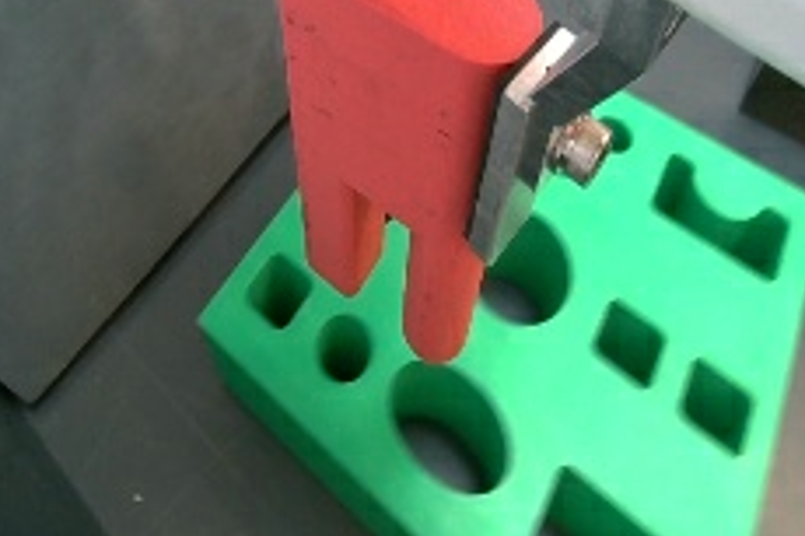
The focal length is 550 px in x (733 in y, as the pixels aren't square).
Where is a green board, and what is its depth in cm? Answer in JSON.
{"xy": [617, 436], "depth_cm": 23.3}
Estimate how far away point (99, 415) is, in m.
0.294
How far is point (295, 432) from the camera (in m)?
0.252
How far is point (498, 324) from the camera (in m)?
0.258
